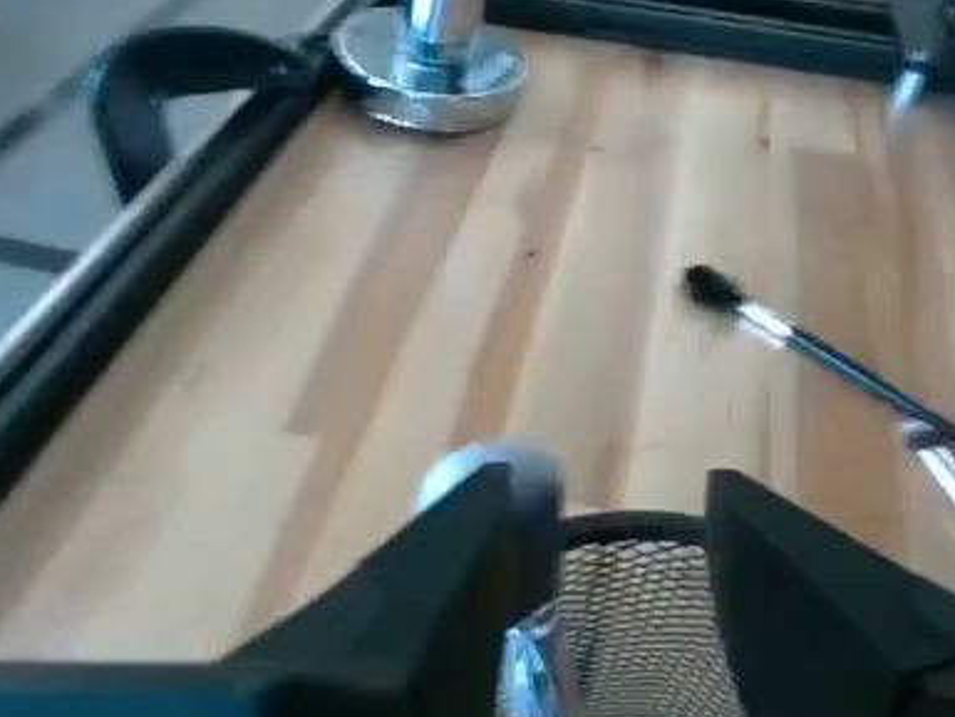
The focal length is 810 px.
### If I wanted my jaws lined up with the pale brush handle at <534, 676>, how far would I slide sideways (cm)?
1.3 centimetres left

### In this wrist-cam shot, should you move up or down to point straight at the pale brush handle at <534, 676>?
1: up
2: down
2

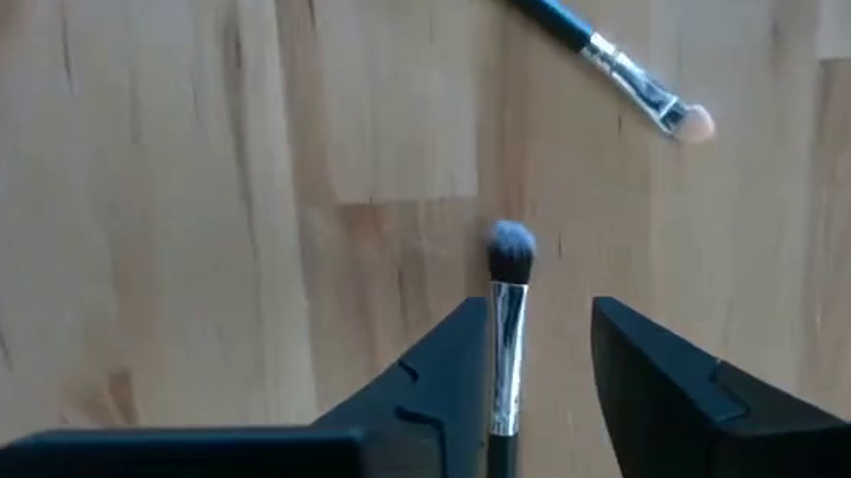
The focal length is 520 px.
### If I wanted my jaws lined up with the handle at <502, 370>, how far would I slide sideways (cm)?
1.0 centimetres left

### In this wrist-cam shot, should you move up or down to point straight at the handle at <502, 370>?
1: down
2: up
1

